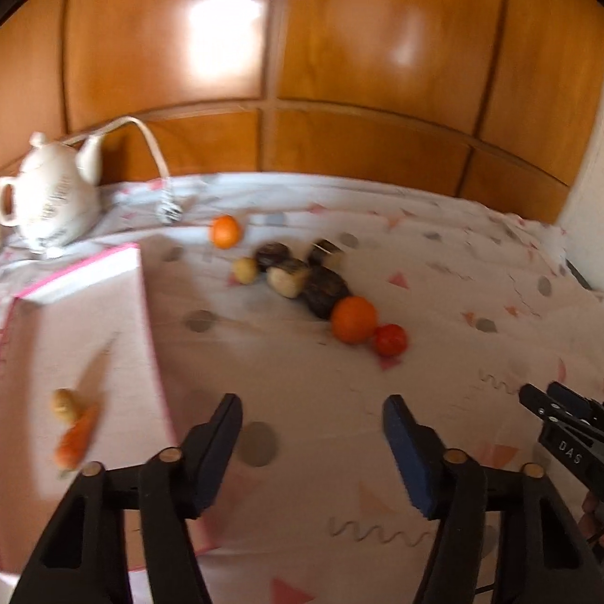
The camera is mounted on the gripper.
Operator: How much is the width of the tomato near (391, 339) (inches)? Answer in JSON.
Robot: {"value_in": 1.2}
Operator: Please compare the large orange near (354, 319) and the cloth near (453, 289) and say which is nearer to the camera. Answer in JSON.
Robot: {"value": "large orange"}
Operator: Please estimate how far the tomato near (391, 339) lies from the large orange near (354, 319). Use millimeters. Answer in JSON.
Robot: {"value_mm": 35}
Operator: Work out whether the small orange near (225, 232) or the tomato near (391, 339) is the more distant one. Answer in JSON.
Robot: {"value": "small orange"}
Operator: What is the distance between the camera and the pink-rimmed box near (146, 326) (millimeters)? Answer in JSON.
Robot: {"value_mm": 206}
